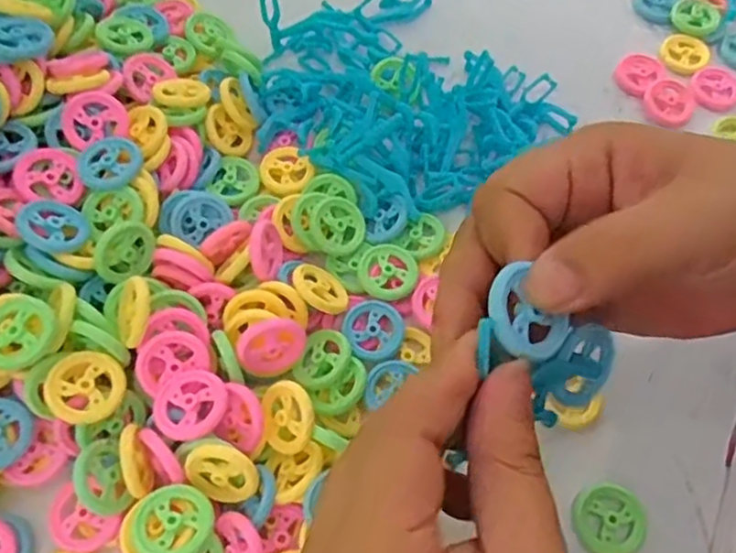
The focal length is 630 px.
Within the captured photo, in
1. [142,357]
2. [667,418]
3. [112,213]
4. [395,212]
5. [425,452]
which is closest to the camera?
[425,452]

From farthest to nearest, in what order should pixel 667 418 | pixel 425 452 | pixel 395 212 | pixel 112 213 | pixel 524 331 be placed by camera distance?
pixel 667 418, pixel 395 212, pixel 112 213, pixel 524 331, pixel 425 452

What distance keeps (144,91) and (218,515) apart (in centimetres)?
22.2

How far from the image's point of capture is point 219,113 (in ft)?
1.132

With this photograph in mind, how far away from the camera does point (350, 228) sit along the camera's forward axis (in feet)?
1.061

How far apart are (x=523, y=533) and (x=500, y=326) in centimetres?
5.6

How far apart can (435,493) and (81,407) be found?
161mm

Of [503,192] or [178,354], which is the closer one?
[503,192]

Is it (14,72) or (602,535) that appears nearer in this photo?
(602,535)

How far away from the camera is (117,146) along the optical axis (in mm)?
304

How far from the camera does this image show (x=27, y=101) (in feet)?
1.018

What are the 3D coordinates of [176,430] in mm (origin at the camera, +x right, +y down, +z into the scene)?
(-77, 62, 256)

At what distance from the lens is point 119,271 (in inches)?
11.48

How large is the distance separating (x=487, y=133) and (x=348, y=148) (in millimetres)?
80

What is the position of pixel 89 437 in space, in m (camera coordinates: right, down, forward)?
(-0.113, 0.065, 0.258)

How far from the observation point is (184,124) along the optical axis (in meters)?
0.326

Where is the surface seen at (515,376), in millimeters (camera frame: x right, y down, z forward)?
(42, 29, 182)

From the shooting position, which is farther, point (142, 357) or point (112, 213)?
point (112, 213)

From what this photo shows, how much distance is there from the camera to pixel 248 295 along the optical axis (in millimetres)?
288

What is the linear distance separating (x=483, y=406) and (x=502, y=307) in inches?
1.16

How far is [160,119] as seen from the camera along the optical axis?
317 mm

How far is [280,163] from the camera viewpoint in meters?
0.343

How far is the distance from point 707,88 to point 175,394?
0.349 metres
